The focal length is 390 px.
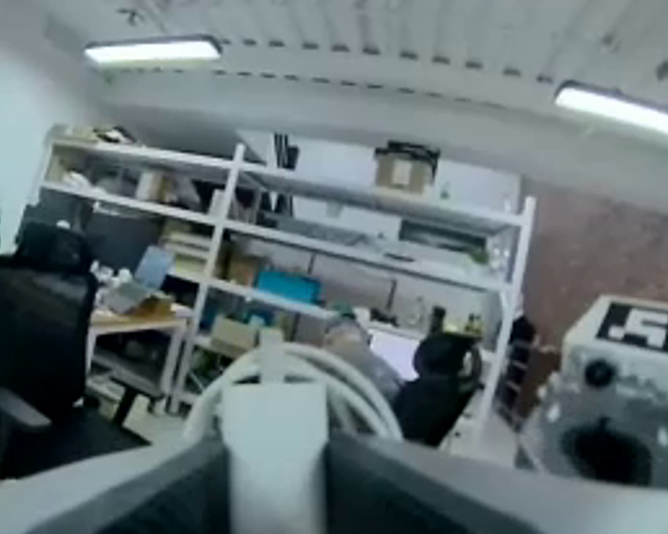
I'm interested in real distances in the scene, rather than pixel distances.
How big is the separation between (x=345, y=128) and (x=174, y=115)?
1657 millimetres

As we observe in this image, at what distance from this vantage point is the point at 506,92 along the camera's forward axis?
99.72 inches

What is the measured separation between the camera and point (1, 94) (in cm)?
210.7

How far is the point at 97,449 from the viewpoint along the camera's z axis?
42.89 inches

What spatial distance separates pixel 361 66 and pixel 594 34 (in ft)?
5.01

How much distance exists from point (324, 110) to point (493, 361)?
2.19 metres

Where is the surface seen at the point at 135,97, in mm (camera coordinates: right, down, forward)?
(-1858, -1639, 3212)

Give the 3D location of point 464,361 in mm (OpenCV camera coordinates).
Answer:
(418, 299, 1230)

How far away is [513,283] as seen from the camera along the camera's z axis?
2260 mm

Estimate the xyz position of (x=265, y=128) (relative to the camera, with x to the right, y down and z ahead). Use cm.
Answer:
(-58.4, -123.0, 327.9)

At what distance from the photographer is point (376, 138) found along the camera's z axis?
308.9 centimetres

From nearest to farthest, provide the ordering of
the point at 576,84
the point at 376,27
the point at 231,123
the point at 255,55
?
the point at 576,84, the point at 376,27, the point at 255,55, the point at 231,123

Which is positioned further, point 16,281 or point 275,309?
point 275,309

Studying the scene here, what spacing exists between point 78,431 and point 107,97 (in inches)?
133.78

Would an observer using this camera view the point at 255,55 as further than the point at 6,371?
Yes

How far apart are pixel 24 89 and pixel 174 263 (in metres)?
1.93

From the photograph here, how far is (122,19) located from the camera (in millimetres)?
2415

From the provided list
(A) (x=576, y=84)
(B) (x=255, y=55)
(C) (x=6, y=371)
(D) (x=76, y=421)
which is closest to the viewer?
(C) (x=6, y=371)

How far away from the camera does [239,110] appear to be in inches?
121.35

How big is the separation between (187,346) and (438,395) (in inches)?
73.24

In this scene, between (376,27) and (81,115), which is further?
(81,115)

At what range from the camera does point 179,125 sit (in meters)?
3.58

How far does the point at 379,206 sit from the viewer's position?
271.2cm
